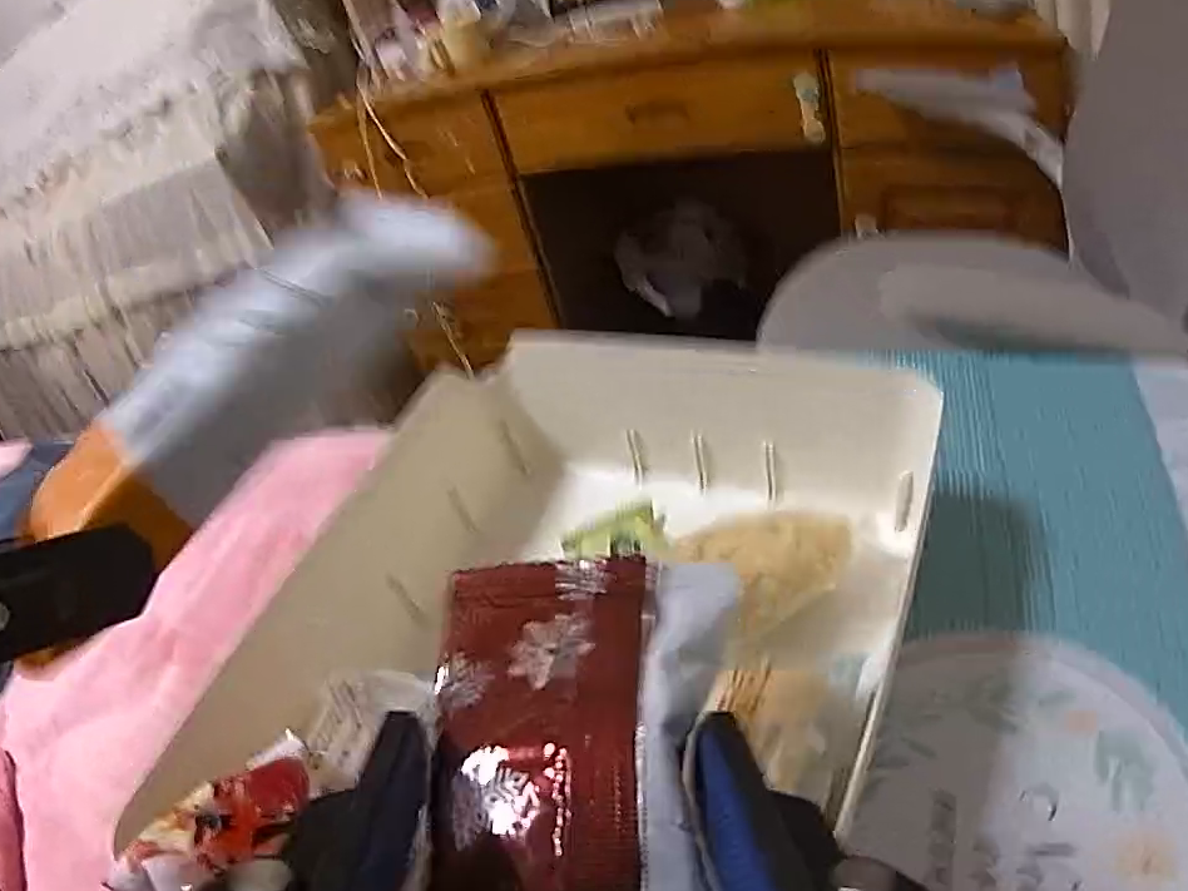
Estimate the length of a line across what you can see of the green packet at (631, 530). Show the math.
Real size ≈ 4.7 cm
Edges: (573, 530), (663, 530)
Size in pixels = 663 - 573 = 90 px
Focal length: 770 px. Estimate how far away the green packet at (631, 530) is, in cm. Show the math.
Distance = focal length × real size / size in pixels = 770 × 4.7 / 90 = 40.2 cm
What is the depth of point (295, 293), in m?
0.14
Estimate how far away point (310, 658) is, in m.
0.34
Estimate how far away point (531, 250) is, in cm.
122.8
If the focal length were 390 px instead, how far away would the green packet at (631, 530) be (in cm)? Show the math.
Distance = focal length × real size / size in pixels = 390 × 4.7 / 90 = 20.4 cm
